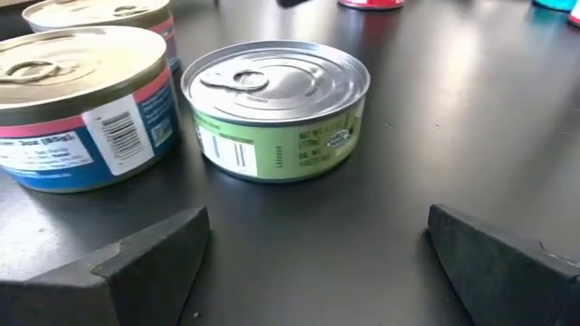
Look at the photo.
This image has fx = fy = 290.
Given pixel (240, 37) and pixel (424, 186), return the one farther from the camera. pixel (240, 37)
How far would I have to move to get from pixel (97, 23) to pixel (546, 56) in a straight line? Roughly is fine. 31 cm
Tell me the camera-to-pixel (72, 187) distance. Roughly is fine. 12 cm
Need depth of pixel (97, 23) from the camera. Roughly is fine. 16 cm
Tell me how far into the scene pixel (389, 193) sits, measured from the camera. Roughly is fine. 12 cm
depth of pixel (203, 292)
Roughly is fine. 9 cm
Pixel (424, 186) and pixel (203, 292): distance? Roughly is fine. 10 cm
